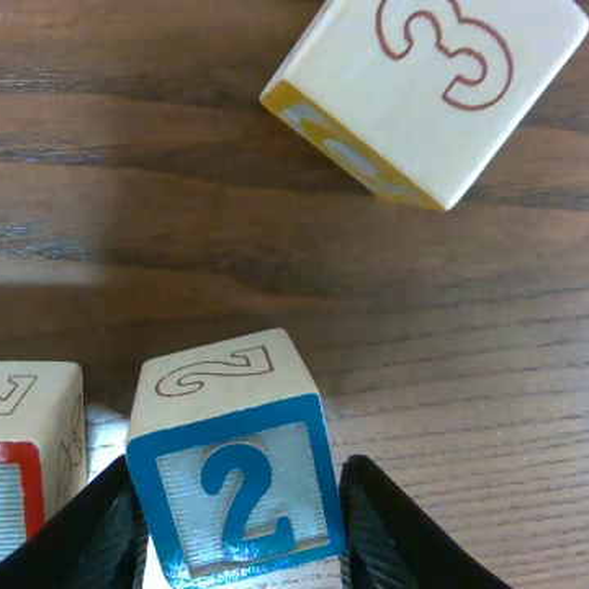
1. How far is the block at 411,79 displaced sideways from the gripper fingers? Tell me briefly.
0.9 inches right, approximately.
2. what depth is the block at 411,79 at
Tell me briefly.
Roughly 2.6 inches from the viewpoint.
